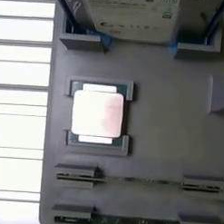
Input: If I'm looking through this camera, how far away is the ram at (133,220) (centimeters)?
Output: About 31.0 centimeters
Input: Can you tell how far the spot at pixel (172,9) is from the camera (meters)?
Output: About 0.231 meters
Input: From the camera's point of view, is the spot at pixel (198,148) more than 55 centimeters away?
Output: Nope
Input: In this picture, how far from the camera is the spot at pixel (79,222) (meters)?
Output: About 0.290 meters
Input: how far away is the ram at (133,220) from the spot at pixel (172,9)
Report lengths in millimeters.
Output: About 181 millimeters
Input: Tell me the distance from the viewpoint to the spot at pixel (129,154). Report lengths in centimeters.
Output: About 31.3 centimeters
